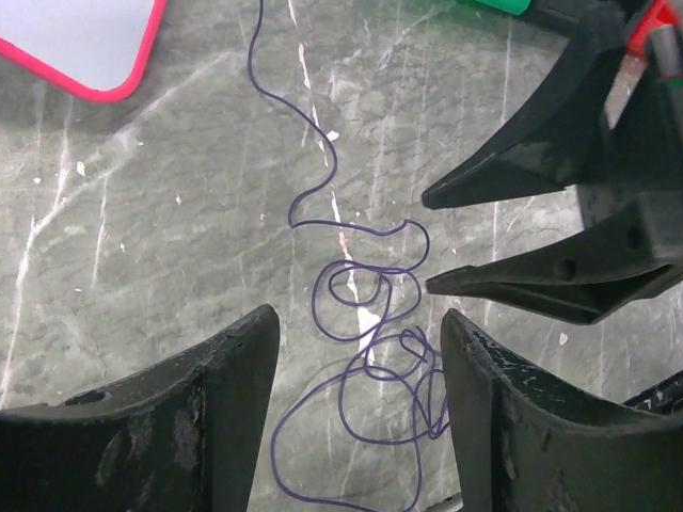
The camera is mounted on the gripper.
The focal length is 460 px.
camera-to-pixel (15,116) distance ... 24 centimetres
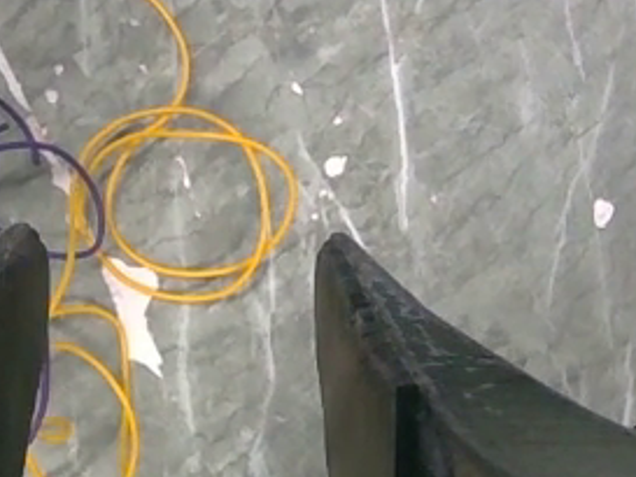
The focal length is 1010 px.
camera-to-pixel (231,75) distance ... 33 centimetres
